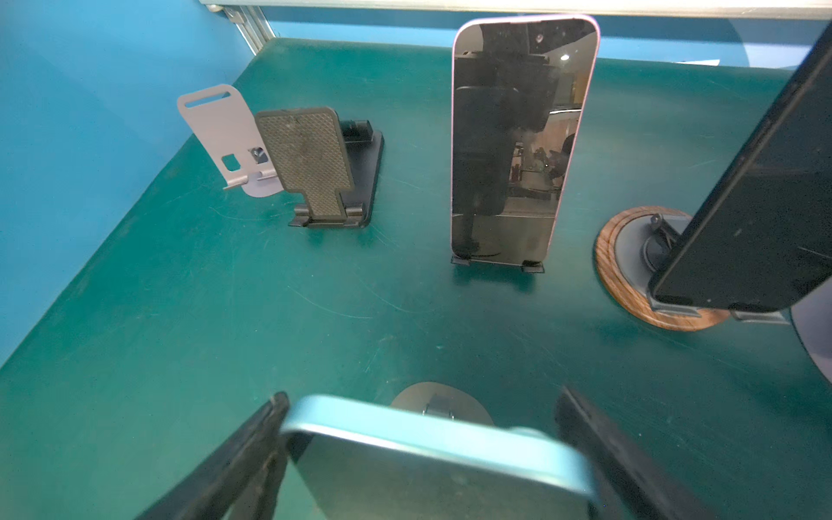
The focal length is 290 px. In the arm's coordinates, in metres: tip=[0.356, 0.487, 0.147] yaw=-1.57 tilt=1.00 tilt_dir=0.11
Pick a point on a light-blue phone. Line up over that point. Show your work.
Light-blue phone: at (428, 464)
Spot straight below the gripper: (415, 405)
Gap right in the image ≈ 0.008 m
Gap up in the image ≈ -0.011 m
Image right, in the arm's axes = (cos(yaw), sin(yaw)) = (cos(-1.57), sin(-1.57)) = (0.001, -1.000)
Image up, in the arm's axes = (-sin(yaw), cos(yaw)) = (1.000, 0.001)
Move = gap right × image right + gap up × image up = 0.008 × (0.001, -1.000) + (-0.011) × (1.000, 0.001) = (-0.011, -0.008) m
Goal = tip + move = (0.356, 0.487) + (-0.011, -0.008) = (0.345, 0.479) m
Distance to move = √((-0.011)² + (-0.008)²) = 0.014 m
Lined up already (within 0.02 m)? 0.014 < 0.02, so yes
